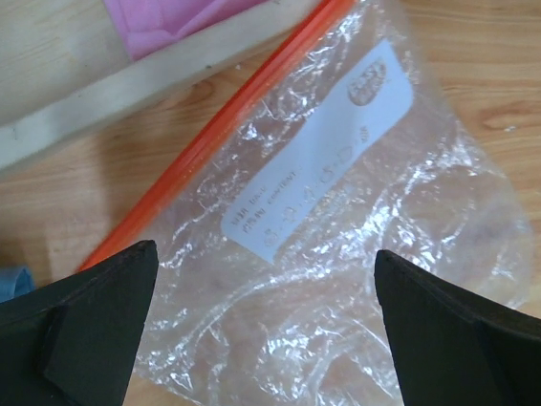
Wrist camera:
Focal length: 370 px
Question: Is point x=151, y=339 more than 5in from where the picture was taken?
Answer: yes

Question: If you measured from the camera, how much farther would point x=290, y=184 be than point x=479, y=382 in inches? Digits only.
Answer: 6.0

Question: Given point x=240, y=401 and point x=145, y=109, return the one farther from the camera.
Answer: point x=240, y=401

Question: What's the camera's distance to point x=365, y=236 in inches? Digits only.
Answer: 10.8

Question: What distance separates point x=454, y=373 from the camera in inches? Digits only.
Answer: 3.3

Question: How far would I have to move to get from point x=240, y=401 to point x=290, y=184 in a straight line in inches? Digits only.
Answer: 6.5

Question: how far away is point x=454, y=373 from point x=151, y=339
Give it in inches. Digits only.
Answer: 8.0

